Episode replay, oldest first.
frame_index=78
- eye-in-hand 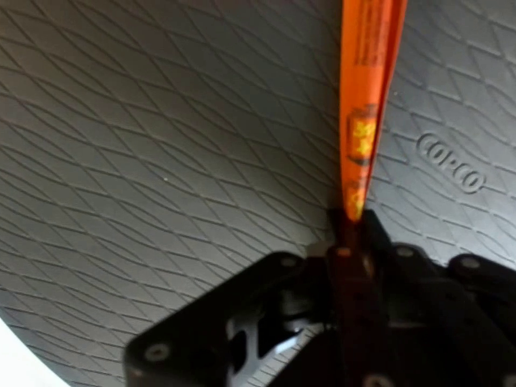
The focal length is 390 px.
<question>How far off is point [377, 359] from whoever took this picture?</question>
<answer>2.9 inches</answer>
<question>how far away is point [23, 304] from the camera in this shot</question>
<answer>7.3 inches</answer>
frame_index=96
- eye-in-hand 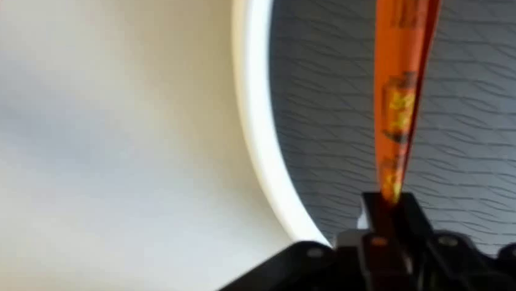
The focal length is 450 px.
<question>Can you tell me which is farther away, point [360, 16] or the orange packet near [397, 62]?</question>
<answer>point [360, 16]</answer>
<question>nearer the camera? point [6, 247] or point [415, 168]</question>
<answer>point [415, 168]</answer>
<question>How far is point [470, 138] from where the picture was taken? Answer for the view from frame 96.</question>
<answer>9.6 inches</answer>
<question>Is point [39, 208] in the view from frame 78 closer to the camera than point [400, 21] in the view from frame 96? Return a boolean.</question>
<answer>false</answer>
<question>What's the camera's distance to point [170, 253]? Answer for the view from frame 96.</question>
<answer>13.9 inches</answer>
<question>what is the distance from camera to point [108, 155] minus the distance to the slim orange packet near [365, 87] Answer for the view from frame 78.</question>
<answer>1.4 inches</answer>
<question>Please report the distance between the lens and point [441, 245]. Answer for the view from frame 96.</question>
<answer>4.7 inches</answer>
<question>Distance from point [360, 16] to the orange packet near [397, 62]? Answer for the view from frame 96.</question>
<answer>4.1 inches</answer>
